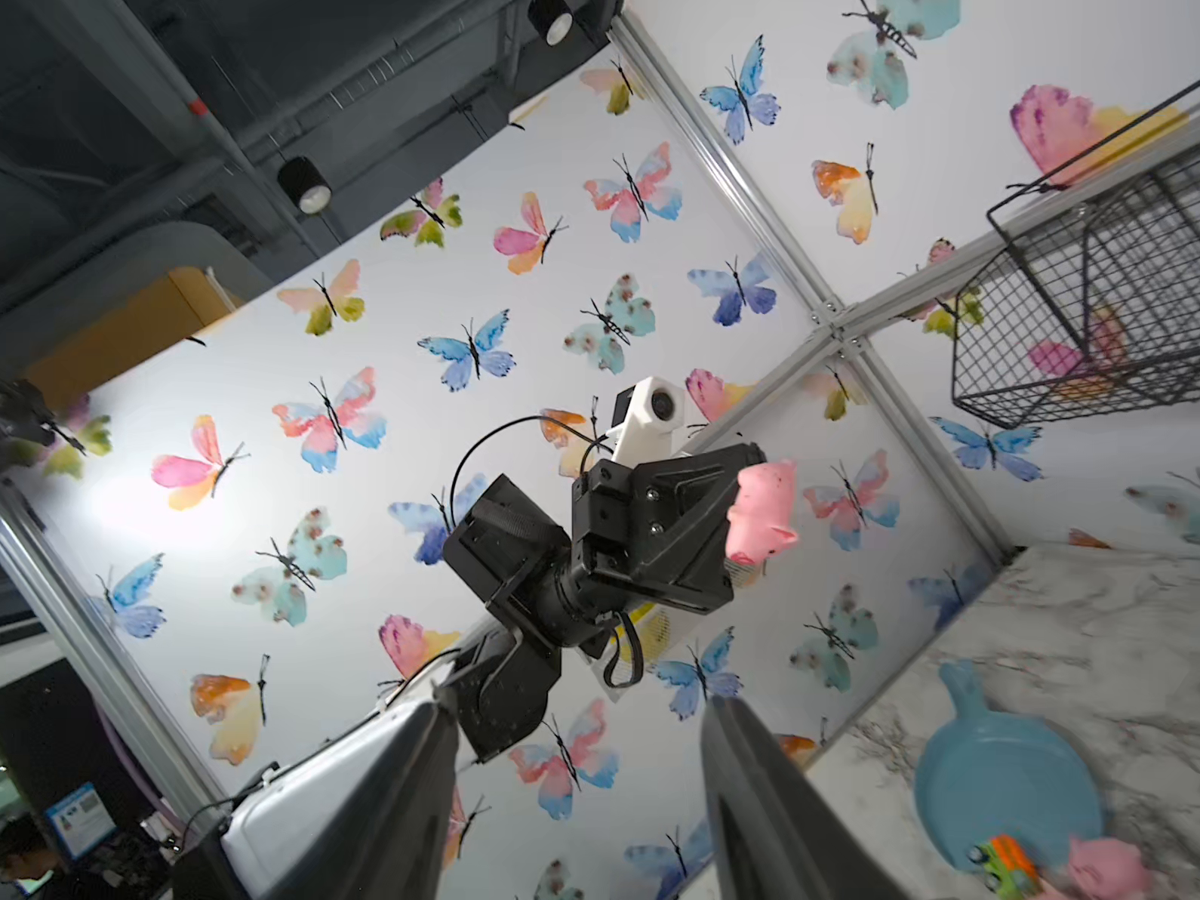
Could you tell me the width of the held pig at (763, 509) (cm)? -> About 2.7 cm across.
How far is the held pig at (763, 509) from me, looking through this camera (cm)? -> 23.1 cm or so.
